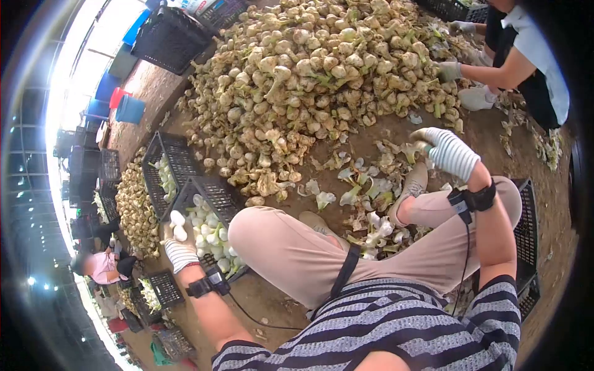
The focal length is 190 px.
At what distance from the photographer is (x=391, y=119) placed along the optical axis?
62.4 cm

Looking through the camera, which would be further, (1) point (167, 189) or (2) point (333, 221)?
(1) point (167, 189)

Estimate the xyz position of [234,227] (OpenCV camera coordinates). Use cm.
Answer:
(-13.1, 9.0, 39.5)

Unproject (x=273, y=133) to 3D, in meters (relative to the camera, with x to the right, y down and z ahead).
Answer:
(-0.075, -0.184, 0.646)

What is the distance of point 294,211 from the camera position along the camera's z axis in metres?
0.771

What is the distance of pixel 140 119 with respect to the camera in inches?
47.26

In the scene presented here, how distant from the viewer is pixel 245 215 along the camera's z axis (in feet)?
1.308

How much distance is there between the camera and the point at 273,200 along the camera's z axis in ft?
2.651

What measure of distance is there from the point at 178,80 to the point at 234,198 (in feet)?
3.124

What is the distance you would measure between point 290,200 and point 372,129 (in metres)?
0.434

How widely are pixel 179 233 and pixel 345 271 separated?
0.413 metres

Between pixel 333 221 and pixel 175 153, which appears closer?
pixel 333 221

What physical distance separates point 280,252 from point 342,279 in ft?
0.532

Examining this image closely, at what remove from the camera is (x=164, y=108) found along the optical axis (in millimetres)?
1067

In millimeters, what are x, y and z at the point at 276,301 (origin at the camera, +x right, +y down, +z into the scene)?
(-87, 557, 794)

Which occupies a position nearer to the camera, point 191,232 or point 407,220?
point 191,232

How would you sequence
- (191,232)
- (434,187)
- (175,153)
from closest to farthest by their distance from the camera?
1. (191,232)
2. (434,187)
3. (175,153)

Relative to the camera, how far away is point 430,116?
0.583 meters

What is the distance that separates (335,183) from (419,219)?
0.350 metres

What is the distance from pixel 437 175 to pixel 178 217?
35.04 inches

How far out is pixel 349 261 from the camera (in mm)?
413

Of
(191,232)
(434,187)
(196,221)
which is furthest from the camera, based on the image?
(196,221)

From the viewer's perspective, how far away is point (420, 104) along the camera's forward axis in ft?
1.895
